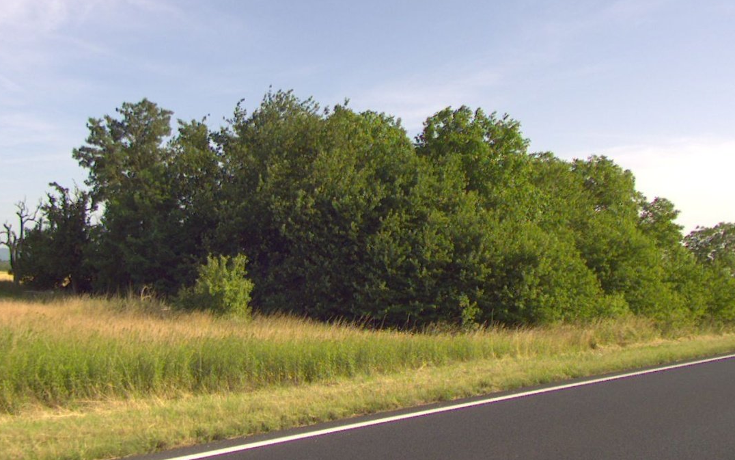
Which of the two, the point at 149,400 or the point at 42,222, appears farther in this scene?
the point at 42,222

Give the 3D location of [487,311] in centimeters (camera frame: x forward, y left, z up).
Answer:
(2761, -458, -309)

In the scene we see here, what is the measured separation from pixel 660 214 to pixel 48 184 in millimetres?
43712

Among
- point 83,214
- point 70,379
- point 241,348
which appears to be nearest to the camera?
point 70,379

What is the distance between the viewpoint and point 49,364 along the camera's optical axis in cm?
1011

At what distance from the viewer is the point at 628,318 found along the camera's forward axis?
2911 cm

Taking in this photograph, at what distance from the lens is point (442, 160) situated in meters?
33.7

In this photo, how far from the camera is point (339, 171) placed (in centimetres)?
3386

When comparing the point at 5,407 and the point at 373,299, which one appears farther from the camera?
the point at 373,299

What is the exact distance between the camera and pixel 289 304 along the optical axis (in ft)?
105

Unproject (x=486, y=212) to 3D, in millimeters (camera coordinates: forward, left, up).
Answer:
(32973, -5330, 724)

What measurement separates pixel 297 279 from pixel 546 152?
25.0 metres

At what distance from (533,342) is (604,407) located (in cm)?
1303

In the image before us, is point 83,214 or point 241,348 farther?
point 83,214

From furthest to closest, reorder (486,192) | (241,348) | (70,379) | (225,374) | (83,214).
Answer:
1. (83,214)
2. (486,192)
3. (241,348)
4. (225,374)
5. (70,379)

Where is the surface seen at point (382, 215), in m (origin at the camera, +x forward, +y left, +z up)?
(30.54, -0.58, 0.59)

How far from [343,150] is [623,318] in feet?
48.1

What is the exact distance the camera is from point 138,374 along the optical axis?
1105 centimetres

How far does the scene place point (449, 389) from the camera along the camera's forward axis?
33.5ft

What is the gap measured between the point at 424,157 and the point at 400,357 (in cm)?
1767

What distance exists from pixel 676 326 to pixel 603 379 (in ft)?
71.4

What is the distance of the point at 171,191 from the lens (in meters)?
41.9

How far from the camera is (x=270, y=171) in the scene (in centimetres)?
3379
